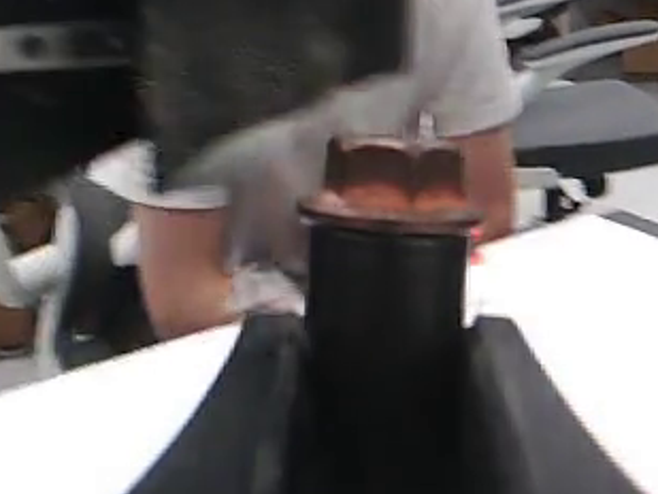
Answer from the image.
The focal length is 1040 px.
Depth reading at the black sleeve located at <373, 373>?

4.3 in

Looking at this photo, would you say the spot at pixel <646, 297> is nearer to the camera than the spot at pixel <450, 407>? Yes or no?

no

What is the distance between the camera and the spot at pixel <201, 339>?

26.0 in

